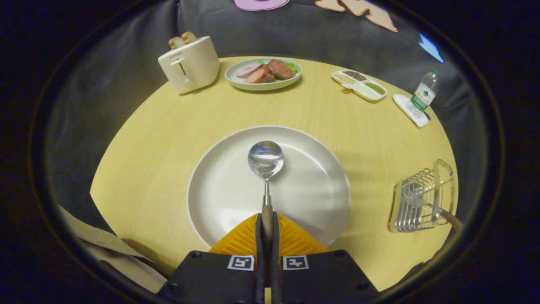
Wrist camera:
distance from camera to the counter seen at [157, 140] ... 11.0 in.
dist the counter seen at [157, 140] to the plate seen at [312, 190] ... 13.7 in.
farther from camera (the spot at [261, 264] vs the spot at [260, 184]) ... The spot at [260, 184].
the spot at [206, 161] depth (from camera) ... 8.4 in.
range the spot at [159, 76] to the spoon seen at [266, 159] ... 35.5 in.
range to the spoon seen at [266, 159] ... 7.9 in.
